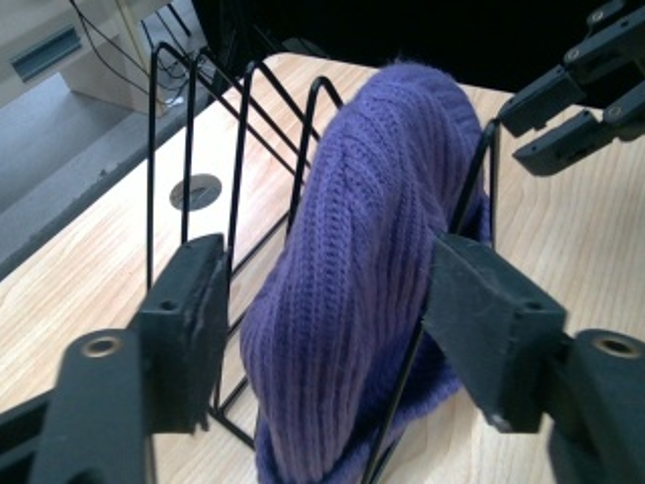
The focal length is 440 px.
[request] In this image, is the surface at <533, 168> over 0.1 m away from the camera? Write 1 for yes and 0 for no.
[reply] 1
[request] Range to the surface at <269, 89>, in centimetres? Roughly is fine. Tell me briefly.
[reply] The surface at <269, 89> is at a depth of 50 cm.
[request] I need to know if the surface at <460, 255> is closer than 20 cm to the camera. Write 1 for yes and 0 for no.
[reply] 1
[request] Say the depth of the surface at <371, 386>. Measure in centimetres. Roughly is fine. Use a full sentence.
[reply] From the lens, the surface at <371, 386> is about 18 cm away.
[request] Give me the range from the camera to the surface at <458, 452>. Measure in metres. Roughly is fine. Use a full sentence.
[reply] The surface at <458, 452> lies at roughly 0.24 m from the camera.
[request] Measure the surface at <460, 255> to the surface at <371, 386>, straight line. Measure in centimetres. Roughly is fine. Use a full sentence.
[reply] The vector from the surface at <460, 255> to the surface at <371, 386> has a length of 11 cm.
